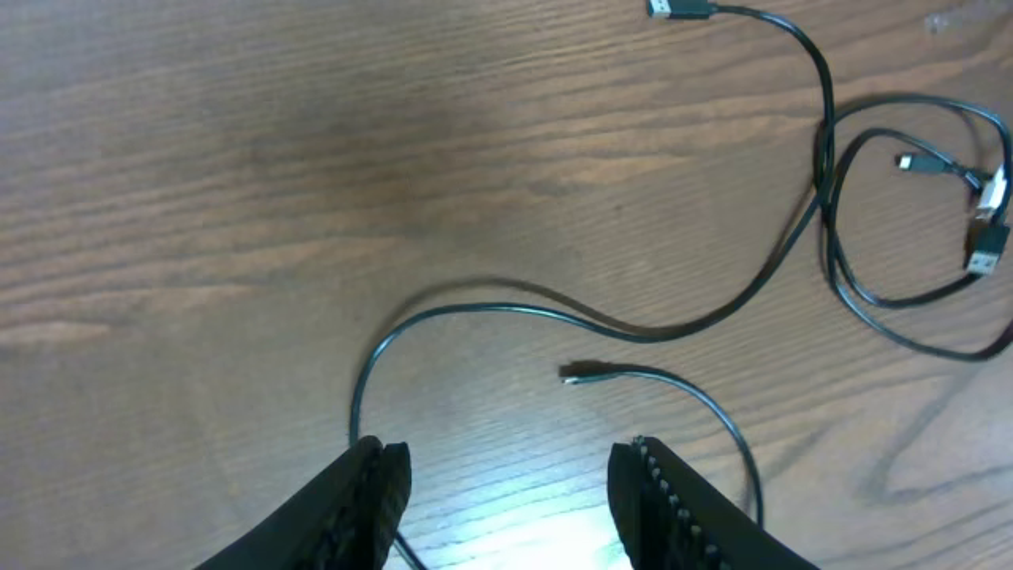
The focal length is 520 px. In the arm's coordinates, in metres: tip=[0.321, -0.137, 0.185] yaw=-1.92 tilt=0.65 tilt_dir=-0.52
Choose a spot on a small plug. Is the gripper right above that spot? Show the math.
Small plug: pixel (986, 236)
Where the gripper would land: (462, 409)
Error right in the image ≈ 0.334 m
Error up in the image ≈ 0.109 m
Image right, in the arm's axes = (cos(yaw), sin(yaw)) = (cos(-1.92), sin(-1.92)) = (-0.342, -0.940)
Image up, in the arm's axes = (-sin(yaw), cos(yaw)) = (0.940, -0.342)
Move = error right × image right + error up × image up = 0.334 × (-0.342, -0.940) + 0.109 × (0.940, -0.342) = (-0.012, -0.351) m
New position = tip + move = (0.321, -0.137) + (-0.012, -0.351) = (0.309, -0.488) m
Length of the move = √((-0.012)² + (-0.351)²) = 0.351 m
Lined up (within 0.02 m)? 0.351 ≥ 0.02, so no
